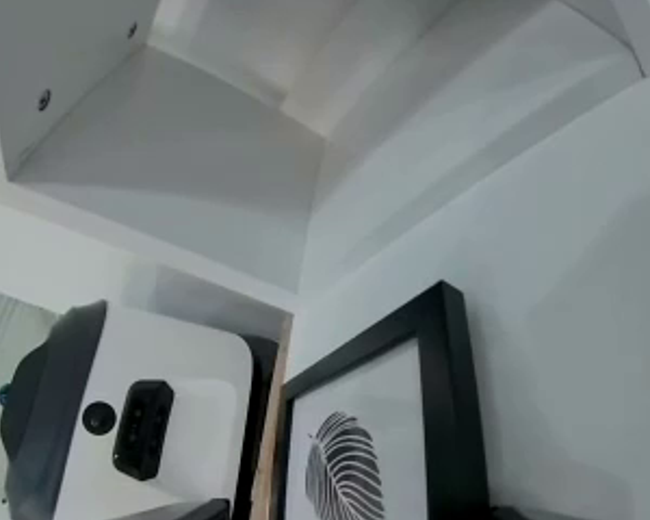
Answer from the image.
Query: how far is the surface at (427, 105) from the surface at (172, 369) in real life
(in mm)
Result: Around 549 mm, point to point.
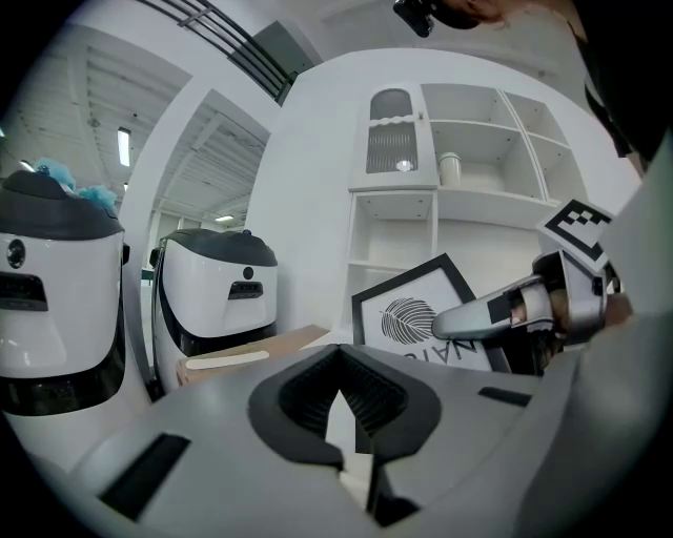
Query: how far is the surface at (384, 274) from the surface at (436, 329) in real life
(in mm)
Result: Around 601 mm, point to point.
